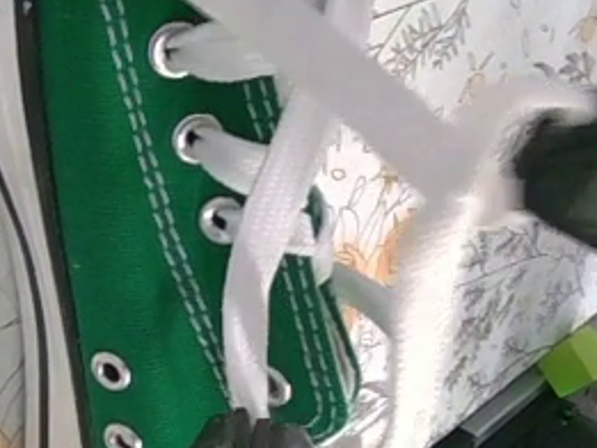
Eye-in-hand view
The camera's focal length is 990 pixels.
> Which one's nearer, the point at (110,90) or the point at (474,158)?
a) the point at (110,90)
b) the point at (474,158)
b) the point at (474,158)
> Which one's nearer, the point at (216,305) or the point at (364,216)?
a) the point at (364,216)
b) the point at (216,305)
b) the point at (216,305)
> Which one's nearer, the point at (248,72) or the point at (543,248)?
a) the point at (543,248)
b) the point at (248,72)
b) the point at (248,72)
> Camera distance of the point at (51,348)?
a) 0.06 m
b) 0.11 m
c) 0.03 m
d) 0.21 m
d) 0.21 m
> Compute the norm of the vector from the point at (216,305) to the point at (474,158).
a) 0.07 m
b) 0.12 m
a) 0.07 m
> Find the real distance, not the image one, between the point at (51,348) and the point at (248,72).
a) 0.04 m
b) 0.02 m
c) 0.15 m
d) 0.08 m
d) 0.08 m
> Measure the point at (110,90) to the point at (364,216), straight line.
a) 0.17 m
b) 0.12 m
a) 0.17 m
